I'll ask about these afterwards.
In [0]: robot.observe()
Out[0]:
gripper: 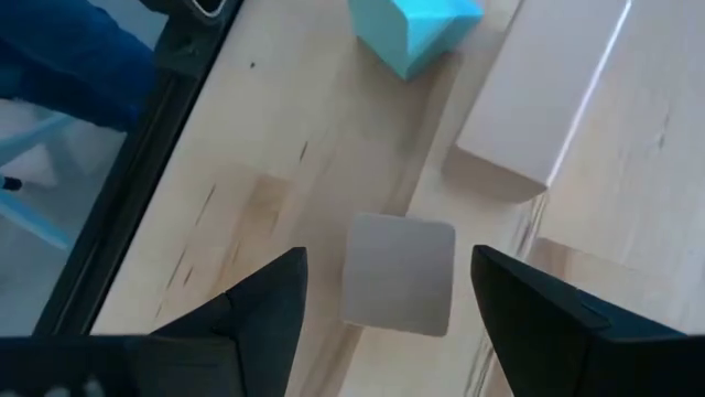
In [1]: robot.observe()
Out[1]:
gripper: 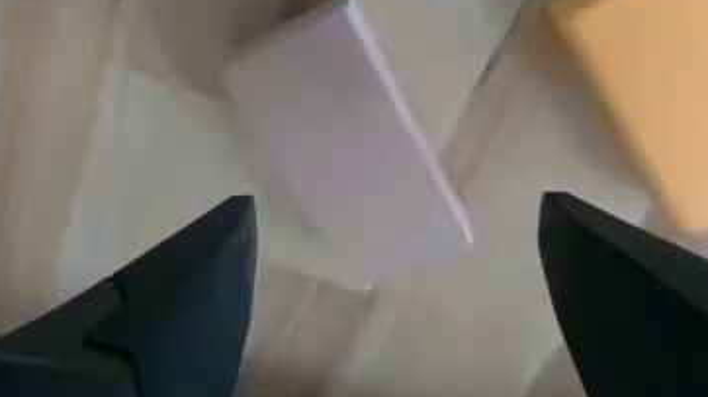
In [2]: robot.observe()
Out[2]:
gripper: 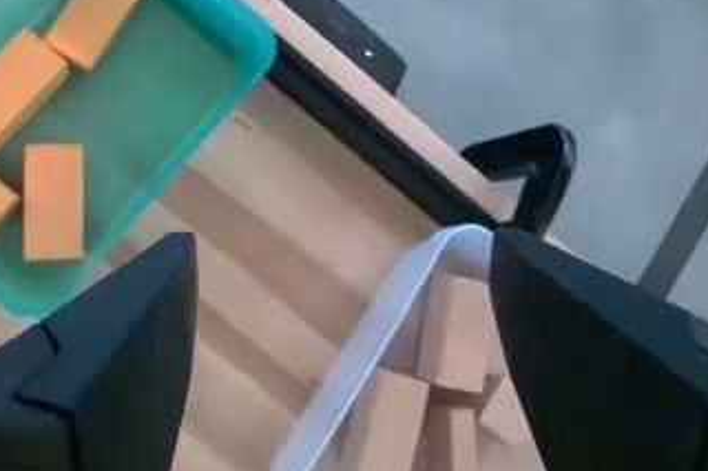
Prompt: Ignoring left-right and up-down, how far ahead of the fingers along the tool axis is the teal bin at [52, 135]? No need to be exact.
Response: 0.28m

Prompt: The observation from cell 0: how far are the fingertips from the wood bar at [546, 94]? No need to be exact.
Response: 0.06m

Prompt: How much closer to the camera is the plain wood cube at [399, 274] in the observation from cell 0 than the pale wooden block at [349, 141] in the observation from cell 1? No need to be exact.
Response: 0.05m

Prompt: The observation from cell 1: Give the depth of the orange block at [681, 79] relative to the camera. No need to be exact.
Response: 0.13m

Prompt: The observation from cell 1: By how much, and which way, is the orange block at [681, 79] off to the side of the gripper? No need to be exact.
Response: 0.06m to the right

